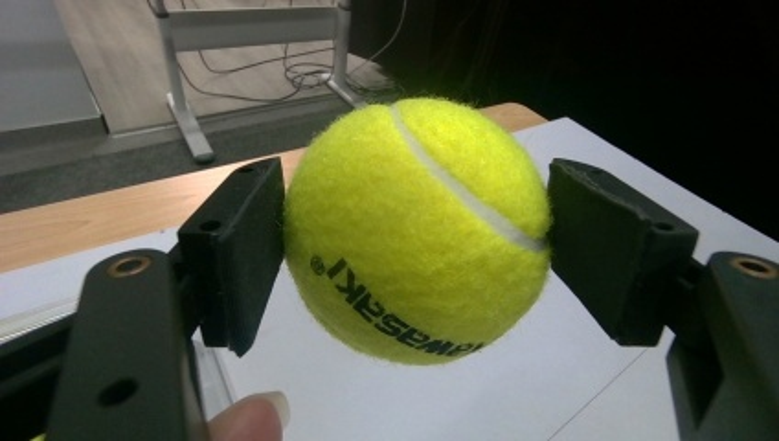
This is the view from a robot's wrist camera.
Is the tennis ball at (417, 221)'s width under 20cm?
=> Yep
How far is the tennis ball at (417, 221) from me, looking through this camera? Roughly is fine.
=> Around 0.08m.
